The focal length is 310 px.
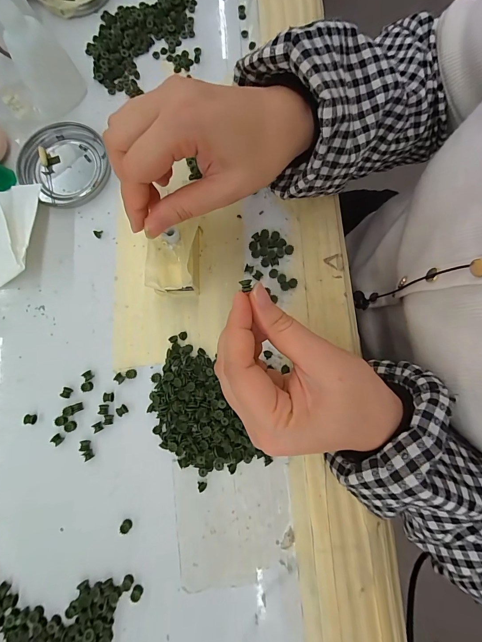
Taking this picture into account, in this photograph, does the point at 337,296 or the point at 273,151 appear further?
the point at 337,296

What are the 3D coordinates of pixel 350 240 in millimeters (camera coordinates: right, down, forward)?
(139, -104, 388)

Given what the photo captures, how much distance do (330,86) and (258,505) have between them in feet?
0.937

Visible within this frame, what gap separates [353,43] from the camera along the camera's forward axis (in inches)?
7.35

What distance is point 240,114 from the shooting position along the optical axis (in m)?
0.159

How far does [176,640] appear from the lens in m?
0.242

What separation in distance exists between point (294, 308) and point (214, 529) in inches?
6.99

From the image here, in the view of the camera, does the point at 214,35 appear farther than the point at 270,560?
Yes

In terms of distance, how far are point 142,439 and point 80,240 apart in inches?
6.89

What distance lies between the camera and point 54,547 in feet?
0.805

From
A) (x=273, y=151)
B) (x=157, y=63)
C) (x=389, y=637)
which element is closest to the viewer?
(x=273, y=151)

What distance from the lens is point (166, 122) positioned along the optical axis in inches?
5.97

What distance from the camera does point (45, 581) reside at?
0.802 feet

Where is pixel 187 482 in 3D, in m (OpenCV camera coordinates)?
(-0.041, 0.120, 0.249)

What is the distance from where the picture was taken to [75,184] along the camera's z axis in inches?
10.64

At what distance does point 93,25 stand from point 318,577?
52.0 centimetres

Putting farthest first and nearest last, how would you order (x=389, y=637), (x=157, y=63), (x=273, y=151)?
(x=157, y=63)
(x=389, y=637)
(x=273, y=151)

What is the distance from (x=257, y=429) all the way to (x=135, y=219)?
14.6 centimetres

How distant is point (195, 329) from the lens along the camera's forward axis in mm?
259

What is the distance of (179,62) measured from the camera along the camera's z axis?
0.920 feet

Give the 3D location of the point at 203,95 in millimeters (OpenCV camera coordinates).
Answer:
(-20, -118, 152)

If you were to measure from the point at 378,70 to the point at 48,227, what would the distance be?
282 mm

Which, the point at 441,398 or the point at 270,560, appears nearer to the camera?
the point at 441,398
